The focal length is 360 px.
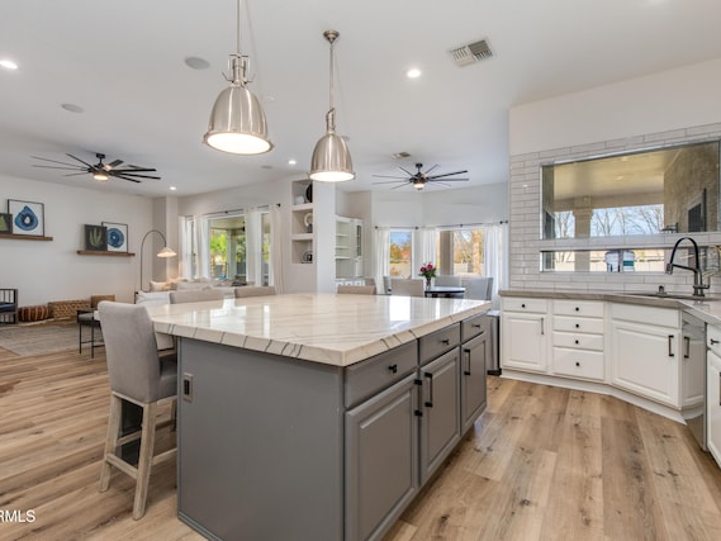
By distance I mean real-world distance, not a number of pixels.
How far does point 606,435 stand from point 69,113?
574 centimetres

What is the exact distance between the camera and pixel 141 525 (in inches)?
61.7

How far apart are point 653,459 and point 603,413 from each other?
2.17ft

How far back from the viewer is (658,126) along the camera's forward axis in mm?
3231

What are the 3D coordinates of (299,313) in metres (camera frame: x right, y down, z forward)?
(-0.33, 0.23, 1.92)

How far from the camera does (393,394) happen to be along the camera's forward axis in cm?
140

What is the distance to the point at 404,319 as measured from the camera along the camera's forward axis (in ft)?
5.52

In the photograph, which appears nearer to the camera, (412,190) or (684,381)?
(684,381)

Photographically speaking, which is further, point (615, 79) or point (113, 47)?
point (615, 79)

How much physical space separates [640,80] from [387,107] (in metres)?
2.25

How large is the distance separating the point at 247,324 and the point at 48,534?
1232 mm

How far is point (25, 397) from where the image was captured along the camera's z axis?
9.93ft

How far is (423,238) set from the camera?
8.01 meters

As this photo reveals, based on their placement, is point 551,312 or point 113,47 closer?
point 113,47

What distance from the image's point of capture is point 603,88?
3.41 m

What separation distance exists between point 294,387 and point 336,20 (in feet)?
7.90

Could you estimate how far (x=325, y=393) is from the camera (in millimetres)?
1156

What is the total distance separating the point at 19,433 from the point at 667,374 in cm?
450

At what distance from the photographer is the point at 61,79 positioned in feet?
10.3

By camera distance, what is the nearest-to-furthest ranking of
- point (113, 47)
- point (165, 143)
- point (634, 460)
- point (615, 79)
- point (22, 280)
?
point (634, 460) → point (113, 47) → point (615, 79) → point (165, 143) → point (22, 280)

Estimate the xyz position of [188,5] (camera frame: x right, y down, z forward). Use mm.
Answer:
(-1097, -1681, 2274)

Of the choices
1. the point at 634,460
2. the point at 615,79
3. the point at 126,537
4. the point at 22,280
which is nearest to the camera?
the point at 126,537

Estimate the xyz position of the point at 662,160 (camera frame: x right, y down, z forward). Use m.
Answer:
(2.66, -0.97, 3.30)
